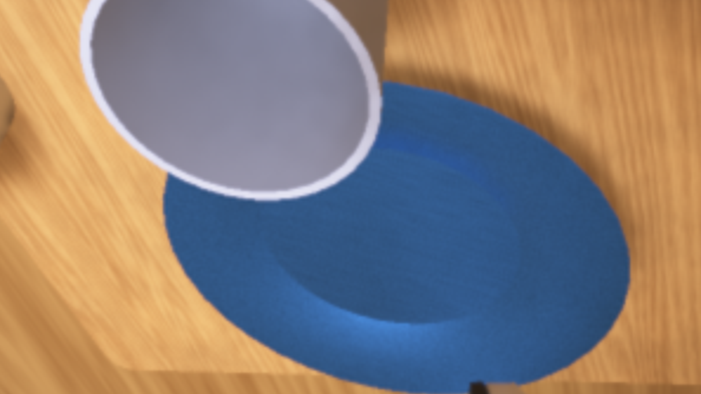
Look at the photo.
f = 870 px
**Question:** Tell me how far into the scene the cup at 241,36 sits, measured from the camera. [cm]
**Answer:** 29.8 cm

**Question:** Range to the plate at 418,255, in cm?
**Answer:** 41.3 cm

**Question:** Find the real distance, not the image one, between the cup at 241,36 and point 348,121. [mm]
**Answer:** 63 mm

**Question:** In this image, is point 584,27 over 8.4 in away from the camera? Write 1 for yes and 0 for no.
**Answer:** 1

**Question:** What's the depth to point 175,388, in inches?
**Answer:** 22.3 in

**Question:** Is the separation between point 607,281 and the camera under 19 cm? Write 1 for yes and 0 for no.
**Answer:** 0

